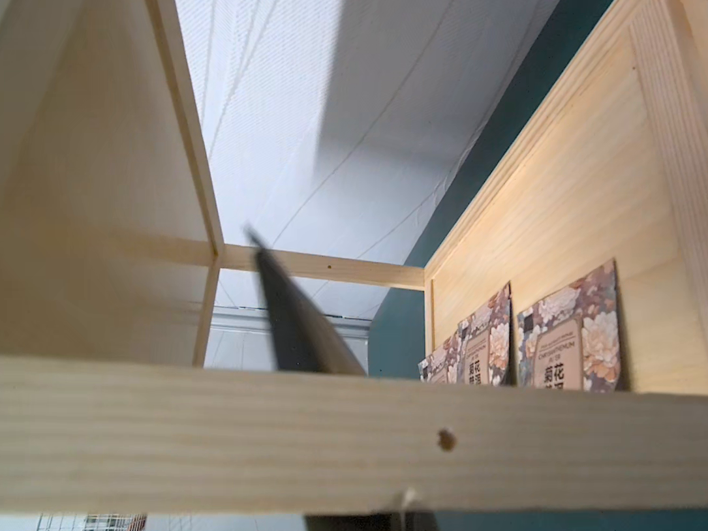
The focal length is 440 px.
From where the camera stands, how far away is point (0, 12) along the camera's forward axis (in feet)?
0.317

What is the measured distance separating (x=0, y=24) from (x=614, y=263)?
0.202m

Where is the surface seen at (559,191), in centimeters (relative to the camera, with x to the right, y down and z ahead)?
(11.0, -3.6, 22.5)

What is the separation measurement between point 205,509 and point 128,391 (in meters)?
0.020

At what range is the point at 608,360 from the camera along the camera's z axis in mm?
169

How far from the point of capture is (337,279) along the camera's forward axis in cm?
39.5

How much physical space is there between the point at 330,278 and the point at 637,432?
32.4cm

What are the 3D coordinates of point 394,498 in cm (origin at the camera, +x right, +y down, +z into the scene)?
(0.7, 3.3, 6.5)

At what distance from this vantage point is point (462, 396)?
0.075 meters

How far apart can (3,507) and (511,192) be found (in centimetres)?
27.4

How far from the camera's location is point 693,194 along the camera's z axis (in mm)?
136

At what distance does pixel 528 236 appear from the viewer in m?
0.250

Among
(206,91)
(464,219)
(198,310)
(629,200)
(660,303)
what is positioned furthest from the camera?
(206,91)

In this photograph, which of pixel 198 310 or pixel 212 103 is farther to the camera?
pixel 212 103

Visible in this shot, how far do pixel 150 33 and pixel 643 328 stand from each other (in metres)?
0.226

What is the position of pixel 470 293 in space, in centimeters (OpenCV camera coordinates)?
(8.9, 2.0, 32.1)

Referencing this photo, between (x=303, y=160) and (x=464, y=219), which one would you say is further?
(x=303, y=160)

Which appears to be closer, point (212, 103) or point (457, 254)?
point (457, 254)

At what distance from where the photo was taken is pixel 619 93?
0.611 feet

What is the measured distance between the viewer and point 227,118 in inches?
16.57

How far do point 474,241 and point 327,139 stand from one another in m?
0.188

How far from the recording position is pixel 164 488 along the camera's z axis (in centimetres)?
6.2

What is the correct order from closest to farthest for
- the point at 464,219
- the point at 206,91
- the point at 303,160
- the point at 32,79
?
the point at 32,79 < the point at 464,219 < the point at 206,91 < the point at 303,160
